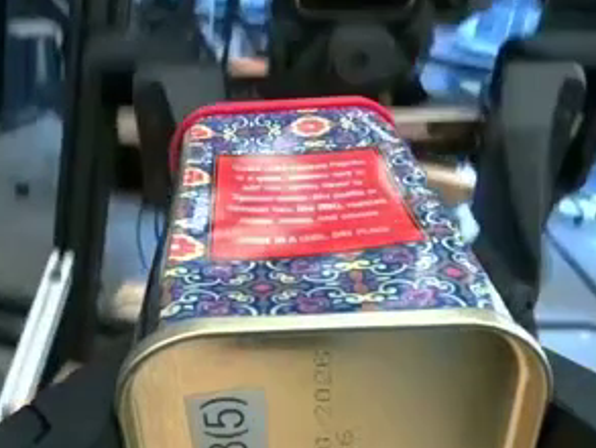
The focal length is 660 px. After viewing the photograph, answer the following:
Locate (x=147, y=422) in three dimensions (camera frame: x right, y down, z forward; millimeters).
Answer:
(-17, 23, 74)

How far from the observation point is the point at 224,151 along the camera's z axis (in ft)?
0.365

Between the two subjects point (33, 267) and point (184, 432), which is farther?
point (33, 267)

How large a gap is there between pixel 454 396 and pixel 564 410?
1.4cm

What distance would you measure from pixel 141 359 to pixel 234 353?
10mm

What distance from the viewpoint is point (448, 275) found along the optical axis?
0.260ft

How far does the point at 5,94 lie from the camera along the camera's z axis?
378.7cm

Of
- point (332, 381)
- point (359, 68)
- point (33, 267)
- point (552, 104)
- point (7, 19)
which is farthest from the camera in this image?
point (7, 19)

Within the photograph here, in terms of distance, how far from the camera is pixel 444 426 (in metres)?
0.078

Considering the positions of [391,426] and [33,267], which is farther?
[33,267]

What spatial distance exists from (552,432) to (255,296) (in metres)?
0.040

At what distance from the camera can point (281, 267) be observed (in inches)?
3.18

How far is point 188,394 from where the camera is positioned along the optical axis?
0.241ft

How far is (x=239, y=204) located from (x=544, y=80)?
15.9cm

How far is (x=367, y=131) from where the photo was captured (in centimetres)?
11.9

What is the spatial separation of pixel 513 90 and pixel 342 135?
123mm

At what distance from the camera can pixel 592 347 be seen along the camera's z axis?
290.1 centimetres

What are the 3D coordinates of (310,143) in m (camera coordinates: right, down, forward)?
(0.002, -0.014, 0.113)

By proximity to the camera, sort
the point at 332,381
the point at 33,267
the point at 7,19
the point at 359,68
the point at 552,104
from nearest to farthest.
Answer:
the point at 332,381 → the point at 552,104 → the point at 359,68 → the point at 33,267 → the point at 7,19

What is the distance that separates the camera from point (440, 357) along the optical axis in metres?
0.074

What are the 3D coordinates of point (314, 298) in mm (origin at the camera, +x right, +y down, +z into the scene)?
(2, 8, 75)

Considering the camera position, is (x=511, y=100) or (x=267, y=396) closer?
(x=267, y=396)
